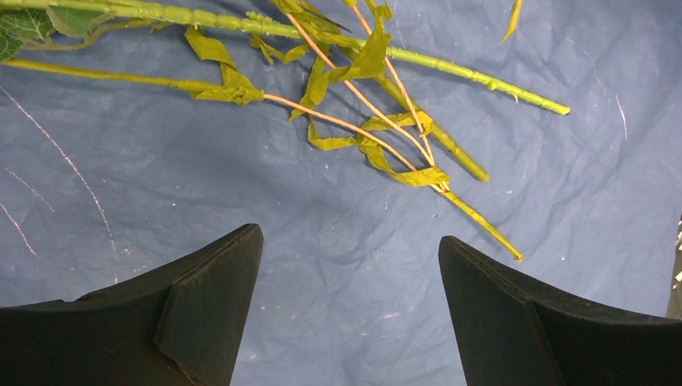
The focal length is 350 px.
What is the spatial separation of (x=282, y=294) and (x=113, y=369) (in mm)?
139

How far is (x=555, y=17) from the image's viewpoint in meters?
0.19

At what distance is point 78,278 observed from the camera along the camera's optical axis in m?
0.17

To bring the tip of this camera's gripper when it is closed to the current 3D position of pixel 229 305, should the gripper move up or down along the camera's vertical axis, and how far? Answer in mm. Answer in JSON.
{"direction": "down", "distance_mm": 20}

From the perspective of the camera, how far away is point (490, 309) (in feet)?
0.32

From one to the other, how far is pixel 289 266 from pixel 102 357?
0.14m

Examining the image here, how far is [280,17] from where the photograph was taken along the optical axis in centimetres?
16.0

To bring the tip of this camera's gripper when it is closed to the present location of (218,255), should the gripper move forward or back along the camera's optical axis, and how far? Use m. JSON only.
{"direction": "back", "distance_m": 0.037}

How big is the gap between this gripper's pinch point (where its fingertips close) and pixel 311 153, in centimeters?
5.5

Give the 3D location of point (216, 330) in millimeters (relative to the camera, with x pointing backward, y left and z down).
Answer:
(-113, 43, 44)

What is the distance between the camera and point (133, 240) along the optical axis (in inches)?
6.81

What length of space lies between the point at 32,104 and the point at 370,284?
18.8cm

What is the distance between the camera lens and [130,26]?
0.14 m

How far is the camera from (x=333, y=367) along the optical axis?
0.728 feet

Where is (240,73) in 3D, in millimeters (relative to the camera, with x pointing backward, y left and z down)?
(-163, 50, -58)

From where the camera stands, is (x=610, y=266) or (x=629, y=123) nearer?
(x=629, y=123)

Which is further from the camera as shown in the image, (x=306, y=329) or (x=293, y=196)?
(x=306, y=329)

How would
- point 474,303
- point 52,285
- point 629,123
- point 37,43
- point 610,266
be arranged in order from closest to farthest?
1. point 474,303
2. point 37,43
3. point 52,285
4. point 629,123
5. point 610,266

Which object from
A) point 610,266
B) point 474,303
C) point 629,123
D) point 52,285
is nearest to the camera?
point 474,303

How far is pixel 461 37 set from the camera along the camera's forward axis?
18.3 cm

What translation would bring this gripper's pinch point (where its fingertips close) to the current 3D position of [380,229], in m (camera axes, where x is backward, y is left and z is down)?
(-0.054, -0.020, 0.001)

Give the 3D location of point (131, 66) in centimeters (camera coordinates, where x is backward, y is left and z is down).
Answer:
(-15.3, 9.6, -5.8)

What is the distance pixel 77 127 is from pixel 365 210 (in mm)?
144

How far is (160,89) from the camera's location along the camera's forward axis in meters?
0.16

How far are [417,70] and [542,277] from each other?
0.17 m

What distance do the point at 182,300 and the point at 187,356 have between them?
0.055ft

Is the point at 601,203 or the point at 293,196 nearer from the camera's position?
the point at 293,196
